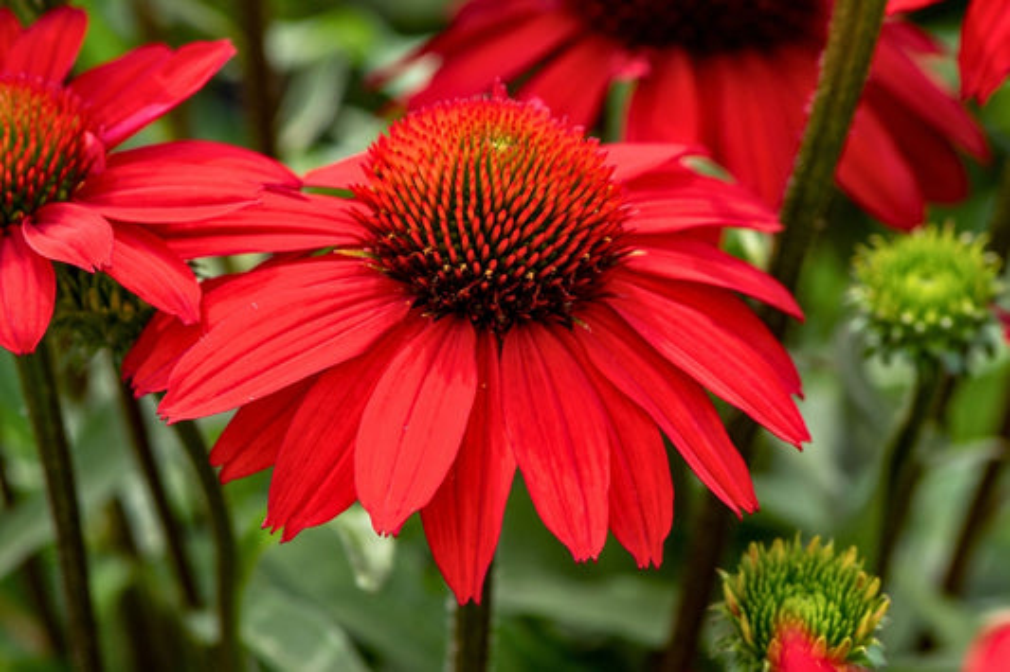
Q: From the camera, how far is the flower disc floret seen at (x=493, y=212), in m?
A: 0.270 m.
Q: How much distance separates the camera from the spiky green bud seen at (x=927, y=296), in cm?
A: 31.4 cm.
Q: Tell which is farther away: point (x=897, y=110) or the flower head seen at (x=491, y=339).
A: Point (x=897, y=110).
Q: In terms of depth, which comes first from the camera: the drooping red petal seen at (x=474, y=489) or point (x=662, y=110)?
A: The drooping red petal seen at (x=474, y=489).
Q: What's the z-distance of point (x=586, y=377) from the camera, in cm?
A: 25.9 cm.
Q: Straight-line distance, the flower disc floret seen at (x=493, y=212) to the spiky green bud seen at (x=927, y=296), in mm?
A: 83 mm.
